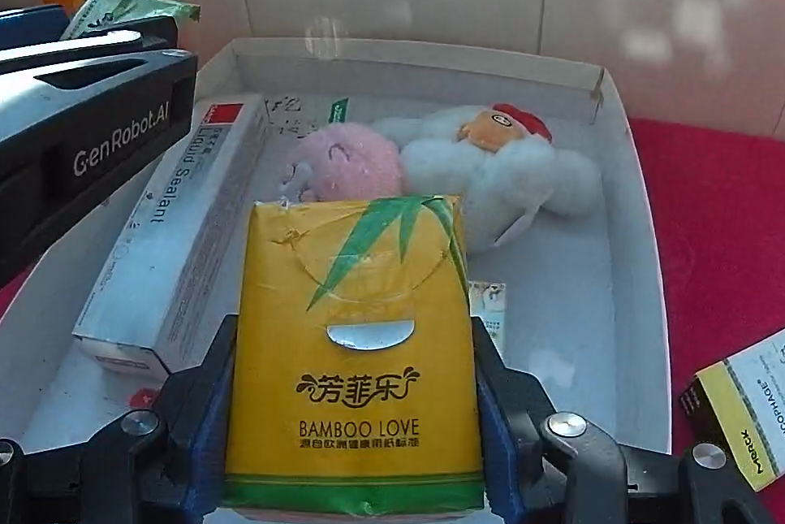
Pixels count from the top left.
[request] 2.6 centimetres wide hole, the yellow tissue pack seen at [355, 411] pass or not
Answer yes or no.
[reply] No
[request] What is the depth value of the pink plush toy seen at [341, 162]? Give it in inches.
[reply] Around 7 inches.
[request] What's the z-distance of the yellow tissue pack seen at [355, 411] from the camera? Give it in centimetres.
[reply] The depth is 9 centimetres.
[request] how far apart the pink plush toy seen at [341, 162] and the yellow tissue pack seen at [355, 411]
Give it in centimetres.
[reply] Looks like 11 centimetres.
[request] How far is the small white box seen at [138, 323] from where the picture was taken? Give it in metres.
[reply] That's 0.18 metres.
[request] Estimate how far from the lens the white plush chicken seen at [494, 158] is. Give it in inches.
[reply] 7 inches from the camera.
